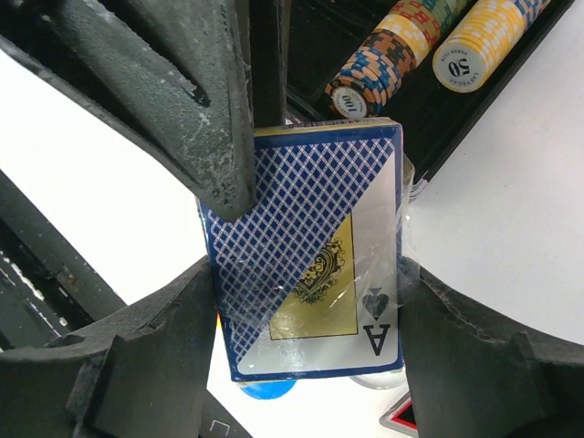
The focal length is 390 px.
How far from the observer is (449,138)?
255 millimetres

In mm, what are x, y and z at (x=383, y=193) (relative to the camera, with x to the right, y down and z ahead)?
(28, -8, 119)

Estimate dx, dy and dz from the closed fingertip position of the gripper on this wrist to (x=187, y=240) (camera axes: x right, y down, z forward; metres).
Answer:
(-0.086, -0.001, 0.153)

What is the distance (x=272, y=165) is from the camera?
0.119 metres

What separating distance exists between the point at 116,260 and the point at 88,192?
0.196 feet

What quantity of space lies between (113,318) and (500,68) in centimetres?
27.6

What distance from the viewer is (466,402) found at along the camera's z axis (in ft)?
0.255

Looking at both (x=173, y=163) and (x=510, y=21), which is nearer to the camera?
(x=173, y=163)

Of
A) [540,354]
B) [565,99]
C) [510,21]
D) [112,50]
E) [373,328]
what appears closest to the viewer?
[540,354]

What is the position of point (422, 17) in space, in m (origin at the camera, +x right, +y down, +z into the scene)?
(0.087, -0.133, 0.254)

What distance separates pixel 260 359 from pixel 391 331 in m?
0.048

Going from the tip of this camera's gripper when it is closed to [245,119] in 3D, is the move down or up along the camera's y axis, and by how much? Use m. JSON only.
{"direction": "up", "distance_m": 0.042}

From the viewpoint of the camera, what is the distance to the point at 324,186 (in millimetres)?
120

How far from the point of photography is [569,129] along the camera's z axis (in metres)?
0.277

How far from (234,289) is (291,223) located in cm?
3.0

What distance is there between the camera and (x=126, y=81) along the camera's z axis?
10.0 cm

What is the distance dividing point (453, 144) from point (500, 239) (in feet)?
0.262

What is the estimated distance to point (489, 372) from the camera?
0.068 metres

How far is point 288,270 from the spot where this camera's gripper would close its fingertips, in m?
0.022

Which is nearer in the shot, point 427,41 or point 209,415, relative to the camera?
point 427,41

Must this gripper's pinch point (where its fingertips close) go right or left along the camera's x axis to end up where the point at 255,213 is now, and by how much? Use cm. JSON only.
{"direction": "left", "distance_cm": 1.8}

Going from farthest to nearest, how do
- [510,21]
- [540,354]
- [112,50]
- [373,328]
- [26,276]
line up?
[26,276]
[510,21]
[373,328]
[112,50]
[540,354]

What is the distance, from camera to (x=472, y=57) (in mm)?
252

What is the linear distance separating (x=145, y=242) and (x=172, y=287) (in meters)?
0.210

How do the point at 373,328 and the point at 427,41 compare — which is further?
the point at 427,41

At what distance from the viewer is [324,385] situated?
0.901 ft

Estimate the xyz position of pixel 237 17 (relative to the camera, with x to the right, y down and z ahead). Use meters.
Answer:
(-0.012, -0.044, 0.087)
